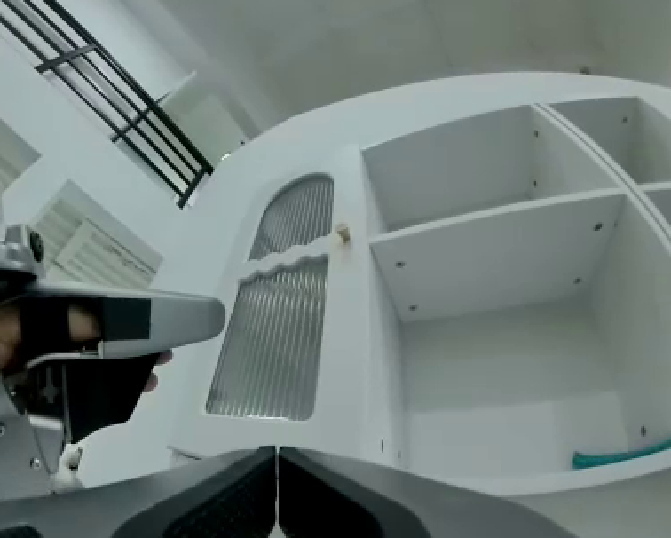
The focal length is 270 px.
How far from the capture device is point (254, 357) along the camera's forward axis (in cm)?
34.2

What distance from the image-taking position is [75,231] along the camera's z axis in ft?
4.809

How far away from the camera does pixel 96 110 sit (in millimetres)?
1691

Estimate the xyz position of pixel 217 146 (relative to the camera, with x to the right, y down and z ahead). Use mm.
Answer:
(-1600, -1816, 3536)

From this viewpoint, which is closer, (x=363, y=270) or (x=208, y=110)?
(x=363, y=270)

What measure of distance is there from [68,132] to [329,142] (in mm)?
1651

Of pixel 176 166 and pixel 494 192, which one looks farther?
pixel 176 166

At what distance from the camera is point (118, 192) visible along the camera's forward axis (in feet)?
4.675

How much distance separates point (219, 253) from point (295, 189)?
74.8 centimetres

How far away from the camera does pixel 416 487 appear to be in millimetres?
65

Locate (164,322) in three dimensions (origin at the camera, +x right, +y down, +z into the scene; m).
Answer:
(-0.078, 0.022, 0.104)

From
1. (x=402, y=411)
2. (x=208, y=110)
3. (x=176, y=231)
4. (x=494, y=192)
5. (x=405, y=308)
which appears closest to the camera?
(x=402, y=411)

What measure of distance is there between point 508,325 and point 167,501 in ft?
1.873

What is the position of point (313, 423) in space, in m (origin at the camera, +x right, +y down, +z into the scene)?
(-0.018, 0.159, 0.248)

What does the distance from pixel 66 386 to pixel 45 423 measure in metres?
0.026

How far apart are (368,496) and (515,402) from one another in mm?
462

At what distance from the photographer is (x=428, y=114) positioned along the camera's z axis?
122.7 centimetres

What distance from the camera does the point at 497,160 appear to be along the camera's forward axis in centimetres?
61.0

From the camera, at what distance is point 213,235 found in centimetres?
138.0

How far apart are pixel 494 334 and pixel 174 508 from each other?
55.3 cm

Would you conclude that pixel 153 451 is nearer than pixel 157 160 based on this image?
Yes

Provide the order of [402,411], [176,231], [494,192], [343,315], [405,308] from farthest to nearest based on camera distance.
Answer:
[176,231] > [494,192] > [405,308] > [402,411] > [343,315]

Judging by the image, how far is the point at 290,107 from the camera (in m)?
4.030
